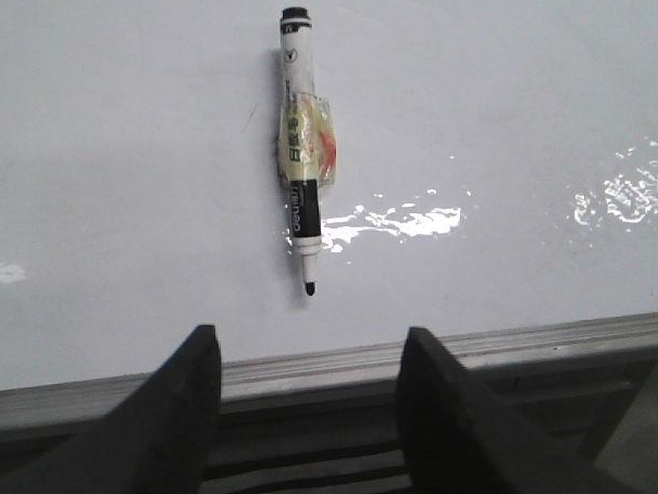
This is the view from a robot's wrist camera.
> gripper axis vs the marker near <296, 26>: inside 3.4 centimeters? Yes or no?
no
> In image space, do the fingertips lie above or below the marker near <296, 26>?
below
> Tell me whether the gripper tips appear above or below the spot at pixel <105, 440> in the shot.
above
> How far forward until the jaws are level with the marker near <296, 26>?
about 0.167 meters
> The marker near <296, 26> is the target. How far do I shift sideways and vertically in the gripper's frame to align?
left by 0.004 meters; up by 0.064 meters
